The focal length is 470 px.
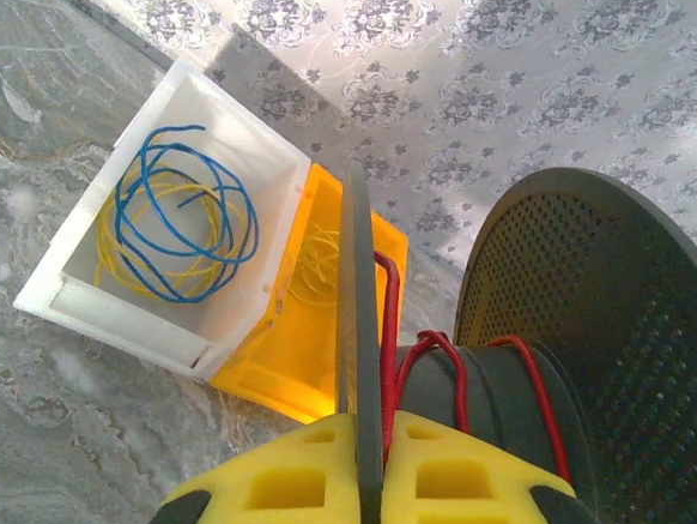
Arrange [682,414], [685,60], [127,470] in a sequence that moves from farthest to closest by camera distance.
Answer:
[685,60] > [127,470] > [682,414]

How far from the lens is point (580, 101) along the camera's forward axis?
1.323 ft

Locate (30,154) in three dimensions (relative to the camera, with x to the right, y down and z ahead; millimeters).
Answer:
(-209, -71, 310)

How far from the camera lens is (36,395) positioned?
0.272 meters

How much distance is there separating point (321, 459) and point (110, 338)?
247 mm

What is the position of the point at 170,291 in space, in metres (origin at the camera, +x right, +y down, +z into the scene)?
(-0.116, 0.019, 0.308)

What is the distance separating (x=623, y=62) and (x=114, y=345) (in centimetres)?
42.5

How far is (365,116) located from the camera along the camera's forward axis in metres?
0.448

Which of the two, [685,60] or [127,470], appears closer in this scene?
[127,470]

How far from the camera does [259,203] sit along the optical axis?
374 millimetres

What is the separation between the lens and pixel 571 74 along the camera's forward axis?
383mm

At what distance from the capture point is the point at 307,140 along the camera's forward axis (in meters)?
0.483

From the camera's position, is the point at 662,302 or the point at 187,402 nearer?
the point at 662,302

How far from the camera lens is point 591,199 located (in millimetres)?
116

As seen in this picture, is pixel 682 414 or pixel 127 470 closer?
pixel 682 414

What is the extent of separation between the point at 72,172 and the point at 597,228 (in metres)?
0.333

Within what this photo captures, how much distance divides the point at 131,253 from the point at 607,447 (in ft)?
0.916

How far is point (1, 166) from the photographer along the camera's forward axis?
296 mm

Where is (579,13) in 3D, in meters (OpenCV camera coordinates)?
(0.171, -0.183, 0.341)

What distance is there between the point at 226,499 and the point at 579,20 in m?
0.400

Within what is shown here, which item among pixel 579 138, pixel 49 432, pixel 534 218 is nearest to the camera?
pixel 534 218

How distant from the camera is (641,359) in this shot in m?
0.098

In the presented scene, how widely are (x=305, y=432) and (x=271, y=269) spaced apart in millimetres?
241
